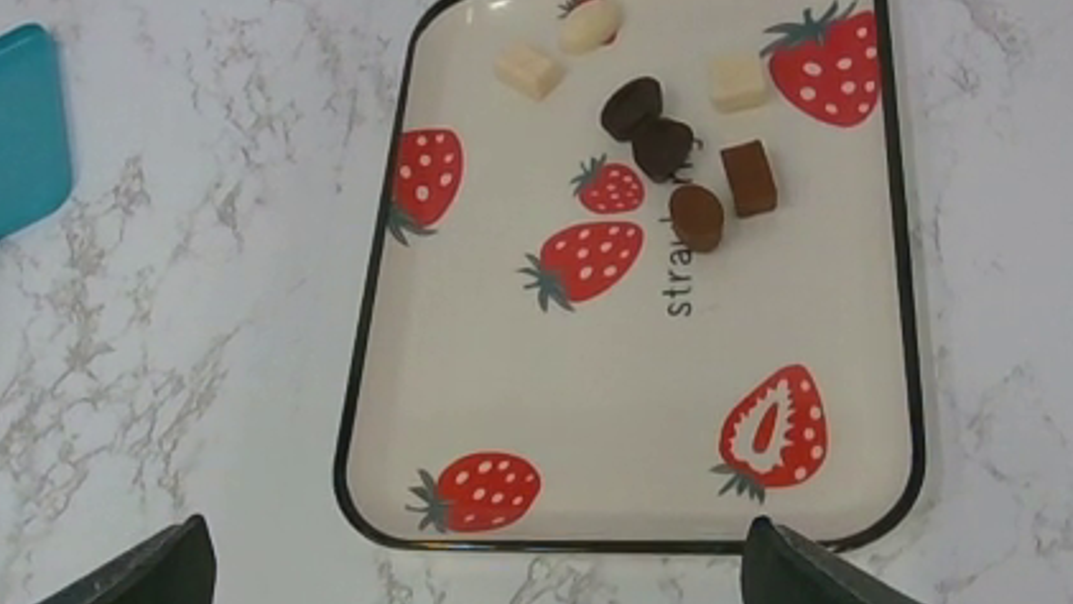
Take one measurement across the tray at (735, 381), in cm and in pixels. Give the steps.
Physical span ≈ 26.7 cm
Edge pixels: (371, 260), (906, 237)
Apparent span = √((906 - 371)² + (260 - 237)²) = 535 px
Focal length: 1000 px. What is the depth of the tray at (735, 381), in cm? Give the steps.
Depth = focal length × physical span / apparent span = 1000 × 26.7 / 535 = 49.9 cm
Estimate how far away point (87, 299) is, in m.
0.604
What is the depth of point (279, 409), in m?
0.529
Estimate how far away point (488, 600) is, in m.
0.452
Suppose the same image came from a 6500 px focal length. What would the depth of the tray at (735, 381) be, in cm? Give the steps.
Depth = focal length × physical span / apparent span = 6500 × 26.7 / 535 = 324.4 cm
